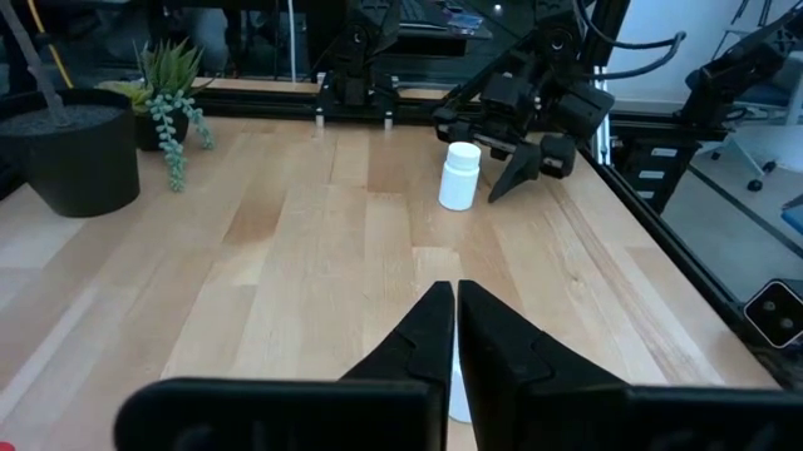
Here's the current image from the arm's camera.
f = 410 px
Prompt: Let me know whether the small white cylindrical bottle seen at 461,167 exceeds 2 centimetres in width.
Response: yep

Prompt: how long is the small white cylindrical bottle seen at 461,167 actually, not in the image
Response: The true length of the small white cylindrical bottle seen at 461,167, not its pixel size, is 7.5 centimetres.

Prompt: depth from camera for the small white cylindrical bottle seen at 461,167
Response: Looking through the camera, the small white cylindrical bottle seen at 461,167 is about 43.6 centimetres away.

